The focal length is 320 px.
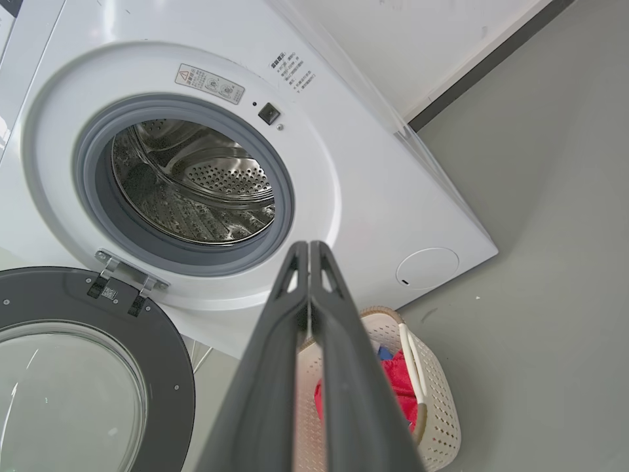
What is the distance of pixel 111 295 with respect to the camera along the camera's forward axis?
1.853 ft

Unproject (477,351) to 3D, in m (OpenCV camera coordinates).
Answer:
(0.277, 0.197, 0.556)

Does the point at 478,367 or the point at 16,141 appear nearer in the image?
the point at 16,141

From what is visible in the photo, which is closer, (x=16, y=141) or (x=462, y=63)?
(x=16, y=141)

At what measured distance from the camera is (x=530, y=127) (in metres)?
0.729

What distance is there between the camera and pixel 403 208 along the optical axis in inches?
20.16

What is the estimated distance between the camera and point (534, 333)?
0.507 meters

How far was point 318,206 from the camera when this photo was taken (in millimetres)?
524

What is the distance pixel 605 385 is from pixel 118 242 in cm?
76.9

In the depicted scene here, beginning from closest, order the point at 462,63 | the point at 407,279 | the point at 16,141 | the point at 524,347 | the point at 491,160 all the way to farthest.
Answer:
the point at 16,141 < the point at 524,347 < the point at 407,279 < the point at 491,160 < the point at 462,63

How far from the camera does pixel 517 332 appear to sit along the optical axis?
1.723 ft

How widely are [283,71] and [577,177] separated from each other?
1.847 ft

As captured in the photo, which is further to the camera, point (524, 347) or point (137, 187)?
point (137, 187)

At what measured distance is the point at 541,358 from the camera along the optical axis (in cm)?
48.2

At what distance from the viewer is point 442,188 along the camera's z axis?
0.493m

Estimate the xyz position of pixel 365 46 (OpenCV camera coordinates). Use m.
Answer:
(0.143, -0.530, 0.897)

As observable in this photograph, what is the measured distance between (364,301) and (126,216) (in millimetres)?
485

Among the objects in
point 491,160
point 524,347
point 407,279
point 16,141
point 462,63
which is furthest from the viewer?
point 462,63

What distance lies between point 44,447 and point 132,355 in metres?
0.164

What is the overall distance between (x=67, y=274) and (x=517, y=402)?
743 mm

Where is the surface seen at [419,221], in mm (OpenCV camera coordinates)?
(169, -24, 532)

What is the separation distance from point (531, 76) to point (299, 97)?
0.740 meters

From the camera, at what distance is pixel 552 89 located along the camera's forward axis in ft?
2.420
